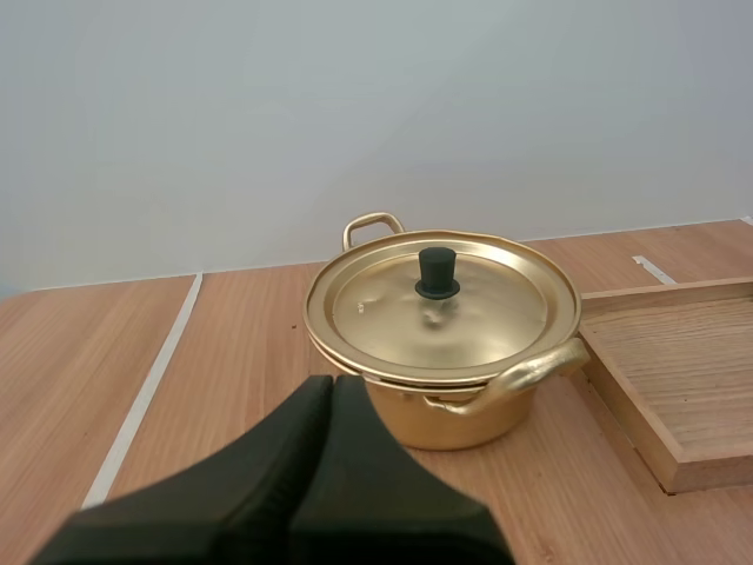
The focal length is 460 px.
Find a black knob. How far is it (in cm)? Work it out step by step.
Location: (438, 285)
Edges: (437, 247), (437, 299)
Size in pixels = 299 − 247 = 52 px
True size ≈ 3.1 cm
Depth = focal length × true size ÷ size in pixels = 460 × 3.1 ÷ 52 = 27.4 cm
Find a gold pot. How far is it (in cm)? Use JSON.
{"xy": [451, 320], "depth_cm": 26.0}
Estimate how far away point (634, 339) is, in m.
0.336
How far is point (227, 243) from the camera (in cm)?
47.4
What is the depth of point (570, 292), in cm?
28.2
